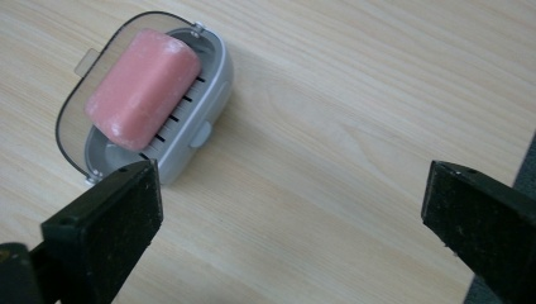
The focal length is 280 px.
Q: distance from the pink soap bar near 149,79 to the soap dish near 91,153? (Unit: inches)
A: Approximately 2.7 inches.
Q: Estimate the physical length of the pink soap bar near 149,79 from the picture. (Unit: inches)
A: 3.0 inches, roughly.
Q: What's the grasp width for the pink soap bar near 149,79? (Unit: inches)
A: 1.9 inches wide.
